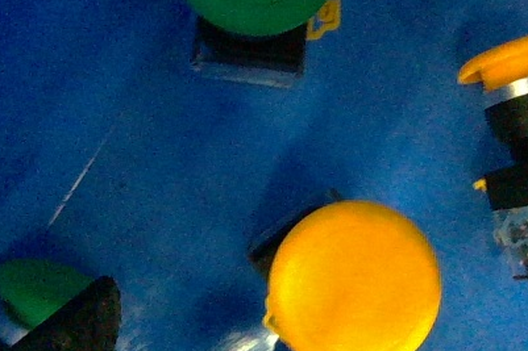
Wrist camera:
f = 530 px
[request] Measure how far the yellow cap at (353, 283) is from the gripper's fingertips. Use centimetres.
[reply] 1.2 cm.
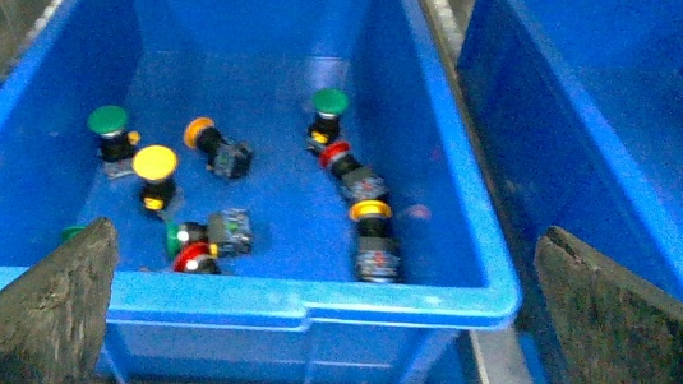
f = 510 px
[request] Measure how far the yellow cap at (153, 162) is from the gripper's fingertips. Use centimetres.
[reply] 41.6 cm.
